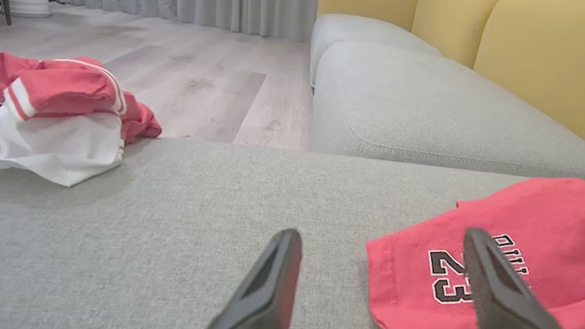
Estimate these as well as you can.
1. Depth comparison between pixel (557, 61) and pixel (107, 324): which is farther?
pixel (557, 61)
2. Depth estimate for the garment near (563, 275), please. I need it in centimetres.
22.4
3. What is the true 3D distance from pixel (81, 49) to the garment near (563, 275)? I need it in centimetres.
256.7
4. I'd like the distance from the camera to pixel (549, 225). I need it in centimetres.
24.5
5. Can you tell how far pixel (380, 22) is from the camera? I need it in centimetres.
251.2
